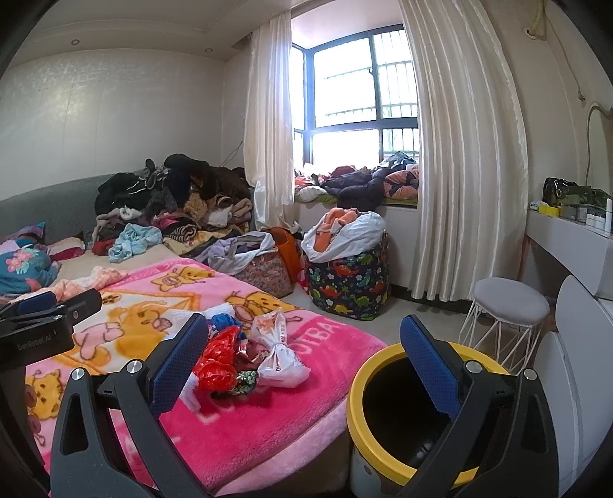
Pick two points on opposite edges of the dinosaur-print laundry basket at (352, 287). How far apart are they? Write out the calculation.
Actual span: about 51.2 cm
Opposite edges: (312, 300), (389, 271)
Span in the image = sqrt((389 - 312)^2 + (300 - 271)^2) = 82 px
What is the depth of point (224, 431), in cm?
21.4
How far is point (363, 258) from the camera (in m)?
1.206
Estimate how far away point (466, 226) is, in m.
1.078
